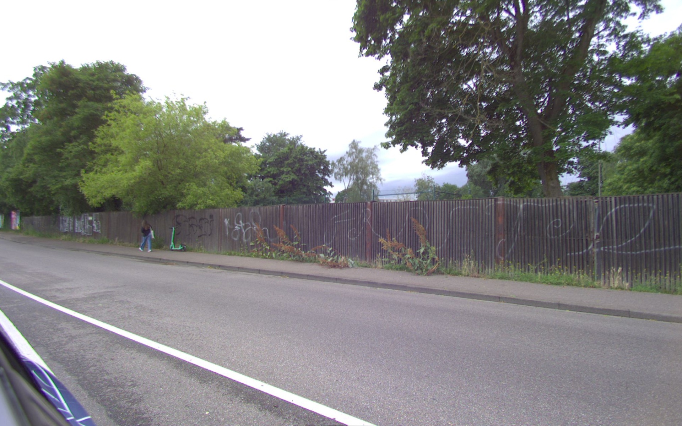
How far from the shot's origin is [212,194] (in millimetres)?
17980

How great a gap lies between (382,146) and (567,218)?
9.76 metres

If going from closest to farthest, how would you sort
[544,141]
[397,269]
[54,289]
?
1. [54,289]
2. [397,269]
3. [544,141]

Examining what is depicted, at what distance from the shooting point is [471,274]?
9.46 metres

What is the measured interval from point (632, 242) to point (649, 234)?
1.14 feet

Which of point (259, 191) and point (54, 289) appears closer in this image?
point (54, 289)

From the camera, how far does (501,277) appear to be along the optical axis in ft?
29.1

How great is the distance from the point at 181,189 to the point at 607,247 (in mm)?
17245

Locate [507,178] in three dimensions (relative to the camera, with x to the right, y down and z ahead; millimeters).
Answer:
(9483, -1792, 19579)

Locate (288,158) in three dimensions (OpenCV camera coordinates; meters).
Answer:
(-8.86, -9.73, 66.90)

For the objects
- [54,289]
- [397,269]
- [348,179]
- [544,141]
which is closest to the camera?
[54,289]

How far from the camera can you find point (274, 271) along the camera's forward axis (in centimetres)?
1077

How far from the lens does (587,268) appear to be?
8.18 m

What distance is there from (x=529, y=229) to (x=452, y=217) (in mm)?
1954

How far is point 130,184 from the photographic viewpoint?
15436 mm

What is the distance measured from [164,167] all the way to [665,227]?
19806 millimetres

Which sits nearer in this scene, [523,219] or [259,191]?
[523,219]

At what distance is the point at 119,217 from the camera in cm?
2254

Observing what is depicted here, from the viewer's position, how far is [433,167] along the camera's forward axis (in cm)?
1922

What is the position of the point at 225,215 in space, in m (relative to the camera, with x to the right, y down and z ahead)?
(-4.99, 0.17, 16.09)

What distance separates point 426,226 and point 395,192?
5799 mm

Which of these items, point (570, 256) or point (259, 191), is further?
point (259, 191)

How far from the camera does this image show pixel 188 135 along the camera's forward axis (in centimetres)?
1779
